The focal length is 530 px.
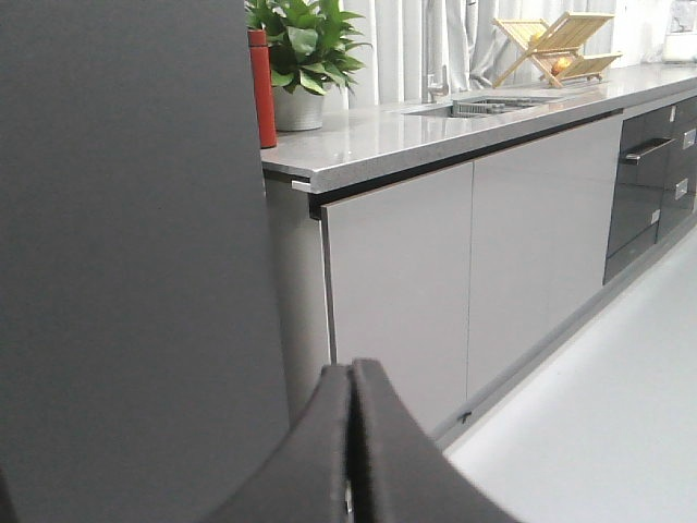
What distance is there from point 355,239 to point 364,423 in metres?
0.938

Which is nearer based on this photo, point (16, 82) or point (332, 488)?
point (332, 488)

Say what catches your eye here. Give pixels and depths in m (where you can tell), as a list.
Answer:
- countertop [436,131]
- pale cabinet fronts [436,274]: 1.245 m

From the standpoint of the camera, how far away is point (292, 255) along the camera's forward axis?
1.006 metres

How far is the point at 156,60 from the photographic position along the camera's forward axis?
65.2cm

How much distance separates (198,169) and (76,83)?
17.8 cm

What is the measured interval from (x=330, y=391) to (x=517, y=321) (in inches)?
64.25

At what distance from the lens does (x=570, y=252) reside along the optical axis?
5.974 ft

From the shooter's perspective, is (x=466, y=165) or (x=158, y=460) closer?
(x=158, y=460)

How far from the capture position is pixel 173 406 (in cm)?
76.5

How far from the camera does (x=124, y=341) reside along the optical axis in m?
0.689

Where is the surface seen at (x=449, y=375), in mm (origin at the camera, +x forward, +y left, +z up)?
(1395, -252, -327)

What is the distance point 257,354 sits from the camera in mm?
866

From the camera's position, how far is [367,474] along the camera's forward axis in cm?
7.9

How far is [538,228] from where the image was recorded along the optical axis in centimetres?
160.0

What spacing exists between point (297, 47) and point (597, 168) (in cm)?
121.2

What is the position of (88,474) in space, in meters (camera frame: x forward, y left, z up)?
(0.684, 0.336, -0.285)

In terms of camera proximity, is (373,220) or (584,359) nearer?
(373,220)
